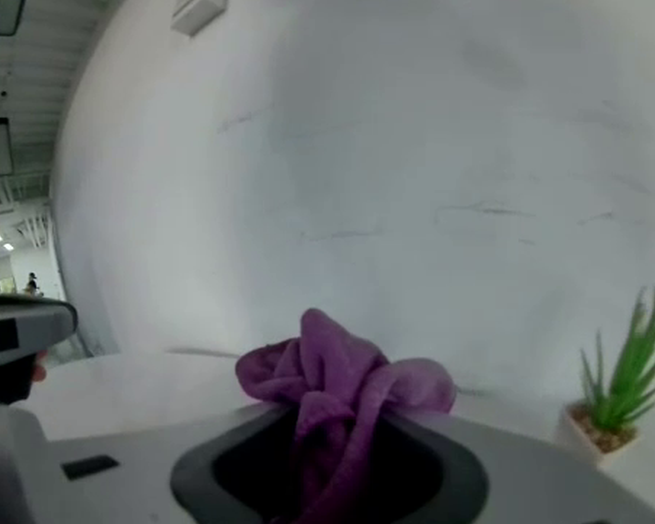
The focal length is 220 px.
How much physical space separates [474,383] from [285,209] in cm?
26.5

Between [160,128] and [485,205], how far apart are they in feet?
1.592

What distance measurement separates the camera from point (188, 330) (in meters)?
0.363

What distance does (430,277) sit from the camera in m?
0.180

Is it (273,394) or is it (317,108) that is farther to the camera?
(317,108)

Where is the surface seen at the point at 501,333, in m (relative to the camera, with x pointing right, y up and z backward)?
(0.157, -0.061, -0.158)

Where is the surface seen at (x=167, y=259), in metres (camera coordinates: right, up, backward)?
(-0.288, 0.011, -0.350)

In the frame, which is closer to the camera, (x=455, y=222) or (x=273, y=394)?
(x=273, y=394)

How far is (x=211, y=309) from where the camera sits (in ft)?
1.039

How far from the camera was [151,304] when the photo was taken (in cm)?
42.2

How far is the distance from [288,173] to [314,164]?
3.1 centimetres

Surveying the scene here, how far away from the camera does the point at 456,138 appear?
15.3 cm

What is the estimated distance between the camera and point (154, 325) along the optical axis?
44.0 centimetres

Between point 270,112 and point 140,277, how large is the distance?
472 millimetres

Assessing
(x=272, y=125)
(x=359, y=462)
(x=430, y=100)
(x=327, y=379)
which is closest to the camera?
(x=359, y=462)

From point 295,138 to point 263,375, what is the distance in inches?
8.44

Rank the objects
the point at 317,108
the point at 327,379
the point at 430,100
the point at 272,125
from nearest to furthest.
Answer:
1. the point at 327,379
2. the point at 430,100
3. the point at 317,108
4. the point at 272,125

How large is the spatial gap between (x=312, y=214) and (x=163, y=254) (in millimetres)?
321

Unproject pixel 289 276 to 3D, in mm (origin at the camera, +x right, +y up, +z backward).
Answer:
(-42, -16, -242)

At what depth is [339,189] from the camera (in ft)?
0.663

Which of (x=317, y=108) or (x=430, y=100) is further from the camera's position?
(x=317, y=108)

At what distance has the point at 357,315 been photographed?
215 mm

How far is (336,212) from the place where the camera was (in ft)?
0.679
